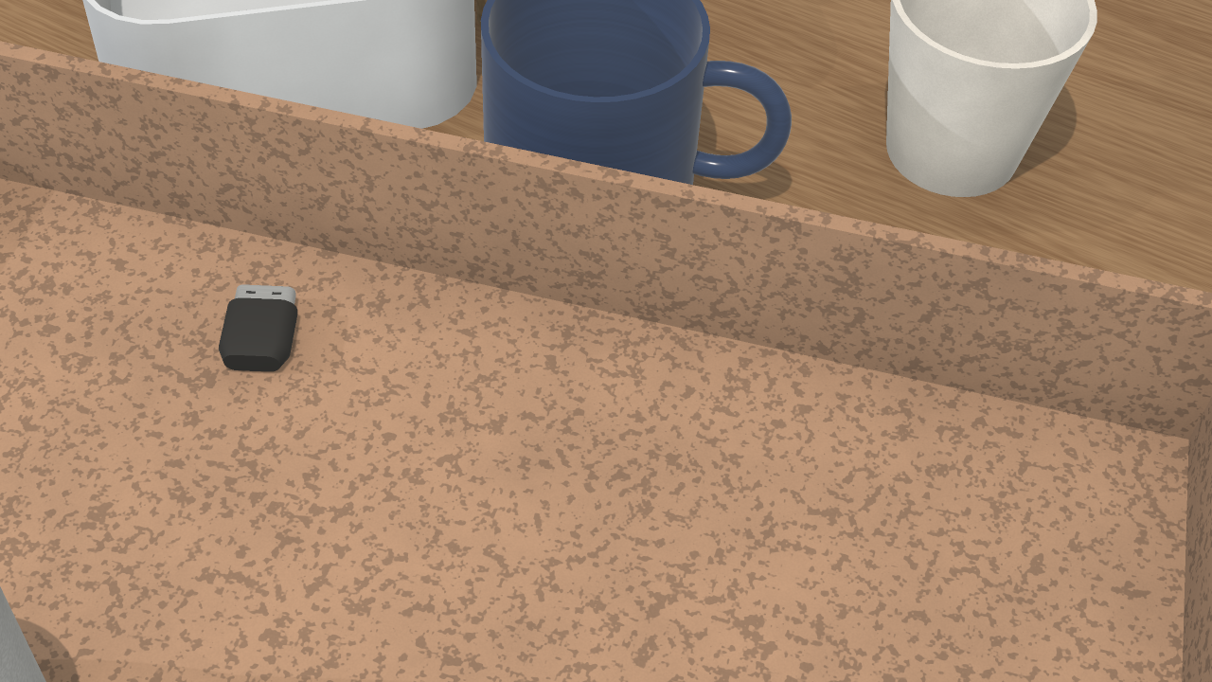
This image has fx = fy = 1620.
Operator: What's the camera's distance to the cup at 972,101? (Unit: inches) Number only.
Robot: 25.4
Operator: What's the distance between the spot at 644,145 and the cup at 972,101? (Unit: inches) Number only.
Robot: 5.3
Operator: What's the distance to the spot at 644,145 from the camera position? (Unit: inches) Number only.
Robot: 24.6
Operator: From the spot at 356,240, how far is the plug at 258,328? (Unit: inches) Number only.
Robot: 2.3
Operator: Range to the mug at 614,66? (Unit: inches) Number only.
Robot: 27.5
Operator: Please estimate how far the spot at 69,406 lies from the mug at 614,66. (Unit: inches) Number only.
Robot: 10.5
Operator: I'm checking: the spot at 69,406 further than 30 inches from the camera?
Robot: No
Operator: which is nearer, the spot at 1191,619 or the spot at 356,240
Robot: spot at 1191,619
